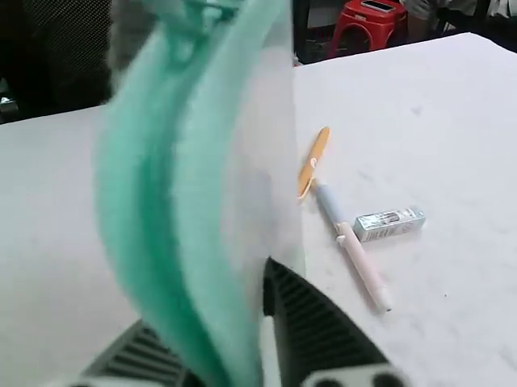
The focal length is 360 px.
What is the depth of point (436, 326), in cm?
25.4
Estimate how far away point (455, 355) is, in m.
0.240
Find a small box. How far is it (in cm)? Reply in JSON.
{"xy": [389, 223], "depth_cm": 30.5}
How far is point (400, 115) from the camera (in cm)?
45.1
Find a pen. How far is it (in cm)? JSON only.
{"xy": [343, 234], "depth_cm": 30.4}
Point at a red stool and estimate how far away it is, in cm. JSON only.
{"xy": [376, 19], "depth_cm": 176.9}
